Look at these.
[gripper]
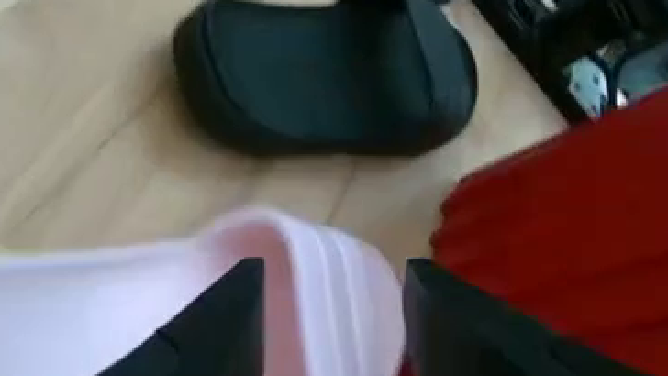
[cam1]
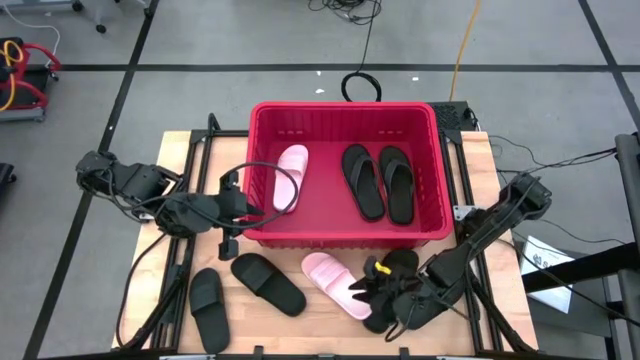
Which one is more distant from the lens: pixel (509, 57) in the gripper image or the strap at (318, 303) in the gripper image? pixel (509, 57) in the gripper image
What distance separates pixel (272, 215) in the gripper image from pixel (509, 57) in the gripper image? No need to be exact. 17 inches
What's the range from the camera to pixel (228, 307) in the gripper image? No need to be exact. 3 inches
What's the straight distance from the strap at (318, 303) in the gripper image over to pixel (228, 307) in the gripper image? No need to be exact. 6 inches
